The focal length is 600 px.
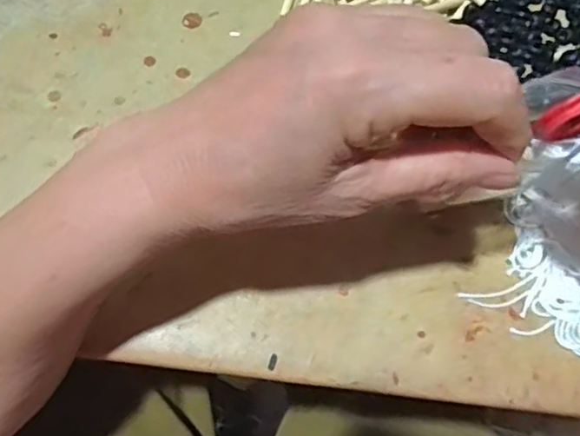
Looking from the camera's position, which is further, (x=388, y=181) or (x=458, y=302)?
(x=458, y=302)

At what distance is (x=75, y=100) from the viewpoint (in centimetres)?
33.0

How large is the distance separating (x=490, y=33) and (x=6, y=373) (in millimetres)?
311

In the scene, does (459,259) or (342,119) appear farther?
(459,259)

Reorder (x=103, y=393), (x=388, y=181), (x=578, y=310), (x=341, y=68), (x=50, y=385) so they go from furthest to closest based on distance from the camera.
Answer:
(x=103, y=393) > (x=578, y=310) > (x=50, y=385) > (x=388, y=181) > (x=341, y=68)

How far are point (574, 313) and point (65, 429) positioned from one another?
1.033 ft

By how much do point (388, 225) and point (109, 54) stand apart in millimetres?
186

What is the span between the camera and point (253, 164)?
191mm

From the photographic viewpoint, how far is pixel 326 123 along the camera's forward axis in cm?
18.2

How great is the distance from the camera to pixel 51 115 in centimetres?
32.6

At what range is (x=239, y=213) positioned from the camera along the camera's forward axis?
0.672ft

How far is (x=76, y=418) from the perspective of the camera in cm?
40.3

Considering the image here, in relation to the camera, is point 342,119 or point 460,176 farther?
point 460,176

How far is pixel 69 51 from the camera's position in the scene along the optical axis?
1.111ft

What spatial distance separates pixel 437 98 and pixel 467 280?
6.45 inches

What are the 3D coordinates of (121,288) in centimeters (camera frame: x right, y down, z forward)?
(-8.4, 3.5, 29.9)

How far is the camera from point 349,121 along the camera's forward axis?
181 millimetres

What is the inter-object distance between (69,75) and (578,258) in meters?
0.291

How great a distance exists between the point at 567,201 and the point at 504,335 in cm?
7.7

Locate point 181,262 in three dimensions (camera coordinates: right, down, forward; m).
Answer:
(-0.057, 0.023, 0.315)

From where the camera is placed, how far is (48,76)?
1.086 ft

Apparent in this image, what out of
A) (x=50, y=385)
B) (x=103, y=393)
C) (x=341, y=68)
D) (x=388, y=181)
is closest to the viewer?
(x=341, y=68)

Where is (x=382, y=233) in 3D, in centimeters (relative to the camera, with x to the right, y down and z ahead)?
(4.9, 0.7, 33.0)
